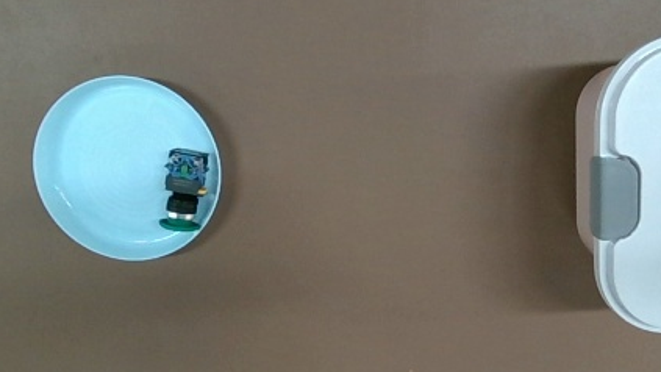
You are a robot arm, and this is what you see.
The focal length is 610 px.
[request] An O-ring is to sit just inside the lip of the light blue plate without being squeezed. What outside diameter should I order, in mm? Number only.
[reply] 172
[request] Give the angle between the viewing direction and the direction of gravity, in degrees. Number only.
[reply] 12
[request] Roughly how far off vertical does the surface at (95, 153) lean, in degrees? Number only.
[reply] 88
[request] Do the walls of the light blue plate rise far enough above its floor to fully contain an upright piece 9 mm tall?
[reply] Yes.
